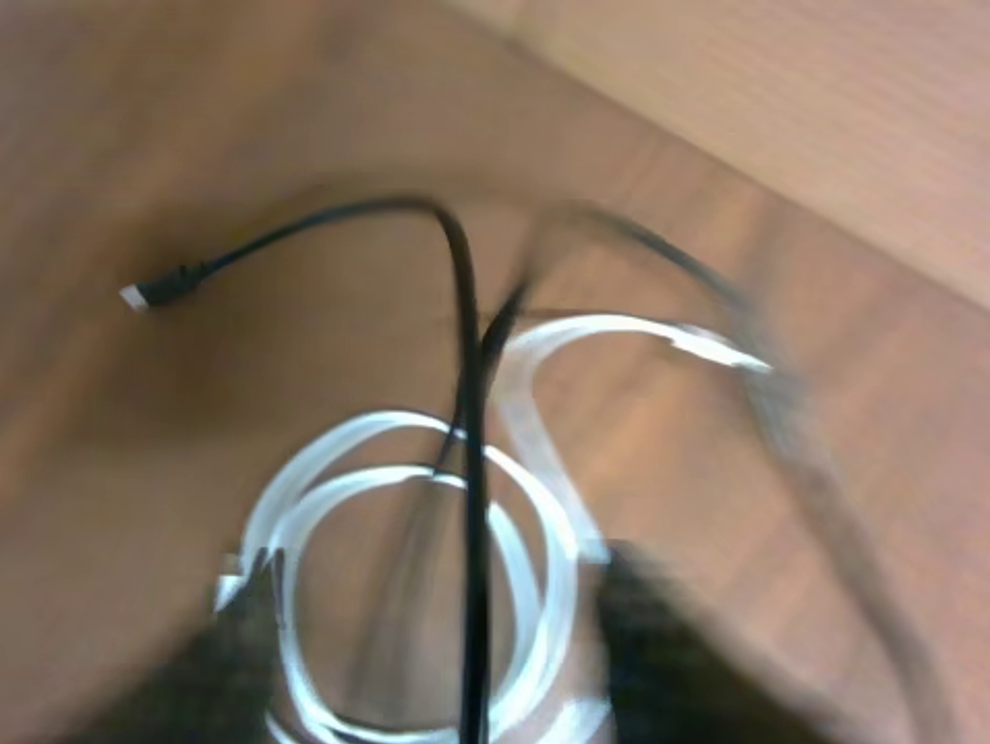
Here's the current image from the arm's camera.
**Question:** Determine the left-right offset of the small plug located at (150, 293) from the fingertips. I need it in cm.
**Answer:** 10.2 cm left to line up with the small plug located at (150, 293).

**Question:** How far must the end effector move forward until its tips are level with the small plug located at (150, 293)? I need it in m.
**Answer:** That'd be 0.162 m.

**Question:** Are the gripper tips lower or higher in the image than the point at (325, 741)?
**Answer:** In the image, the gripper tips appear higher than the point at (325, 741).

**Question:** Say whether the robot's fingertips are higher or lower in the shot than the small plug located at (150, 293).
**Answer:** In the shot, the robot's fingertips appear lower than the small plug located at (150, 293).

